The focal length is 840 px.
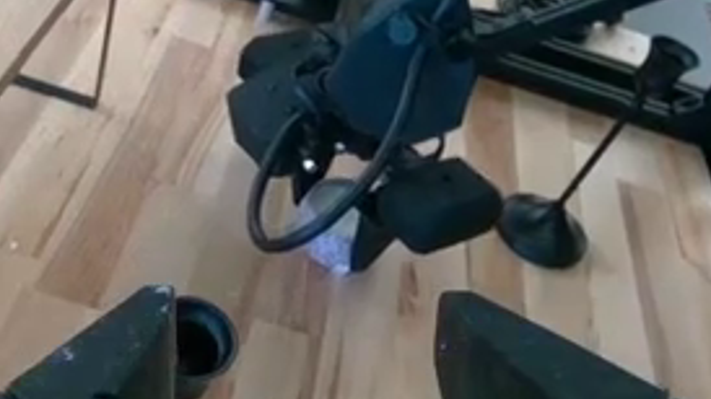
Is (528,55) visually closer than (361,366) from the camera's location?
No

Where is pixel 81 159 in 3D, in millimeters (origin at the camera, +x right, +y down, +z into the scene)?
(-185, -27, 548)

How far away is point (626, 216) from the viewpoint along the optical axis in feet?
2.32

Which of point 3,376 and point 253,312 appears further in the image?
point 253,312

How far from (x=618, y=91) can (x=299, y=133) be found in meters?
0.47

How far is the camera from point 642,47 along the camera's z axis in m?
0.90

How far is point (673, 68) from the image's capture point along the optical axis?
550 millimetres

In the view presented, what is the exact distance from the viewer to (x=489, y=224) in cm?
46.5

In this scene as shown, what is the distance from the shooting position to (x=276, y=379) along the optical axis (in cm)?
48.0

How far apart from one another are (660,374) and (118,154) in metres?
0.39

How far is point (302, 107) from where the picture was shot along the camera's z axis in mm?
435

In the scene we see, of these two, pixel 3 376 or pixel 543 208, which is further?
pixel 543 208

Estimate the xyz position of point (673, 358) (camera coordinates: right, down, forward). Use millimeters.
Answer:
(212, 108, 603)

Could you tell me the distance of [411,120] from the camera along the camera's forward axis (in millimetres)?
381

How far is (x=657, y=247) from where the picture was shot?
691mm

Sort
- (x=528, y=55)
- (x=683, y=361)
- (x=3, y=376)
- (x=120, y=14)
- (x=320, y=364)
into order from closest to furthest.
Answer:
(x=3, y=376)
(x=320, y=364)
(x=683, y=361)
(x=120, y=14)
(x=528, y=55)

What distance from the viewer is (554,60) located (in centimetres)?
82.4

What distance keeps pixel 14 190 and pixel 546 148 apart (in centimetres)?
43.8

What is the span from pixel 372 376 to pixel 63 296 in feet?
0.61

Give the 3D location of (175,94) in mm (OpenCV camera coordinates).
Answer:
(-138, -80, 628)

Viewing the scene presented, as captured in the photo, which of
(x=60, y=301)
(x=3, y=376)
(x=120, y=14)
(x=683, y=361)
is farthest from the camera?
(x=120, y=14)

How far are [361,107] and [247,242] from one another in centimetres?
19.5
